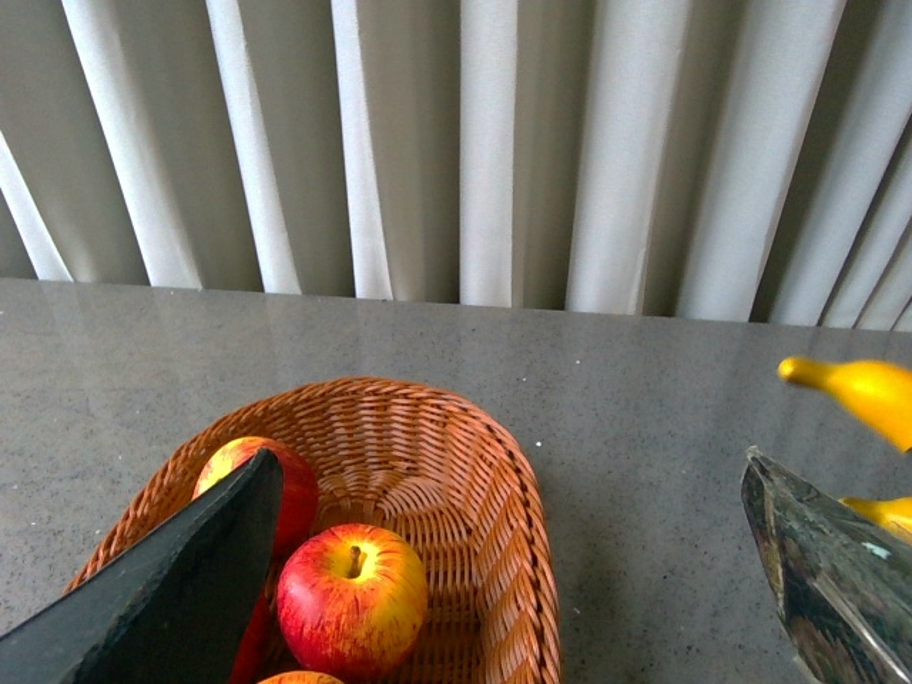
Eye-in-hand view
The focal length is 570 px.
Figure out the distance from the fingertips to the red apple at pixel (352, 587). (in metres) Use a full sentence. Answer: Measured at the fingertips, my distance to the red apple at pixel (352, 587) is 0.189 m.
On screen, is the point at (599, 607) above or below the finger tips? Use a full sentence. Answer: The point at (599, 607) appears below the finger tips in the photo.
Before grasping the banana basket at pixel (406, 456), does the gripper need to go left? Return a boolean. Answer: true
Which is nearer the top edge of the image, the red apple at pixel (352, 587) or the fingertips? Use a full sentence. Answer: The fingertips are closer to the top edge than the red apple at pixel (352, 587).
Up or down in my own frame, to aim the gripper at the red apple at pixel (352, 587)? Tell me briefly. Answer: Shift down.
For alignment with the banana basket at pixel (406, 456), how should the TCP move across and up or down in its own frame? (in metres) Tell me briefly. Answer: Move the gripper 0.044 m left and 0.210 m down.
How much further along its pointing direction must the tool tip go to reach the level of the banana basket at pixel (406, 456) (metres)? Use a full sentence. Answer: The along-axis distance from the fingertips to the banana basket at pixel (406, 456) works out to 0.249 m.
